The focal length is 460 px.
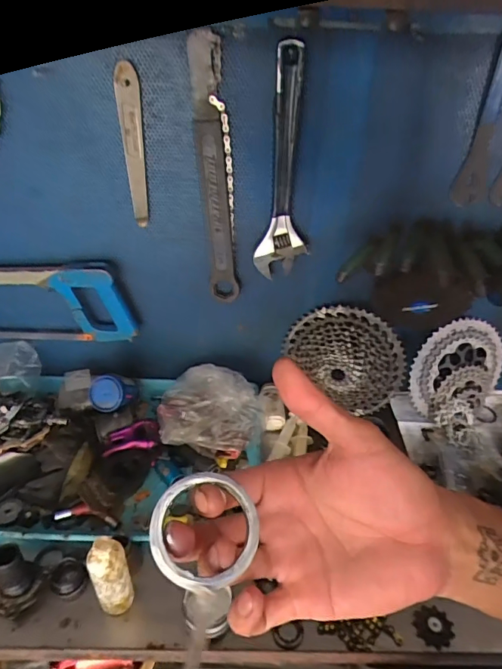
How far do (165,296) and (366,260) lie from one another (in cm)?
30.3

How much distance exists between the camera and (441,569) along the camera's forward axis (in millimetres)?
252

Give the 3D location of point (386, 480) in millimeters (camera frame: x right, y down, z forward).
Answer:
(75, 81, 252)

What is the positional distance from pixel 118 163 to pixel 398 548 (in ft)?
1.725

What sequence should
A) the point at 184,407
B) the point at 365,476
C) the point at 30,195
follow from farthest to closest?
the point at 184,407
the point at 30,195
the point at 365,476

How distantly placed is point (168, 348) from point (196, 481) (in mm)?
550

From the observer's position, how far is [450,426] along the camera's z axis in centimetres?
74.7

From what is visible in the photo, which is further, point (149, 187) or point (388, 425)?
point (388, 425)

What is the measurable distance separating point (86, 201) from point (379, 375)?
19.64 inches

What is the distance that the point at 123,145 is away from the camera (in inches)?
21.85

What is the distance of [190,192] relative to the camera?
597 millimetres

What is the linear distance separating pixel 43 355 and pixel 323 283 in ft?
1.581

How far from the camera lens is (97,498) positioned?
2.009 feet

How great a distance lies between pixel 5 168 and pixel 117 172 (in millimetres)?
139

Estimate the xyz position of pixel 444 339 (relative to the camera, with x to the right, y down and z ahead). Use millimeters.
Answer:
(306, 8, 719)

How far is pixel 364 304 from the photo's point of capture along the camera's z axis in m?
0.711

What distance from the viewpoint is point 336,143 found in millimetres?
594

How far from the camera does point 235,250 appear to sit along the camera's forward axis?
0.661 metres

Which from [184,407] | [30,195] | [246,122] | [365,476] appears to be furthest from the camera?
[184,407]

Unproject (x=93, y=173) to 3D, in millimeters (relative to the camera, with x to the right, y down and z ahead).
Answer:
(-202, -207, 584)

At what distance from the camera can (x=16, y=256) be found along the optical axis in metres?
0.640

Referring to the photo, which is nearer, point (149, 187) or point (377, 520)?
point (377, 520)
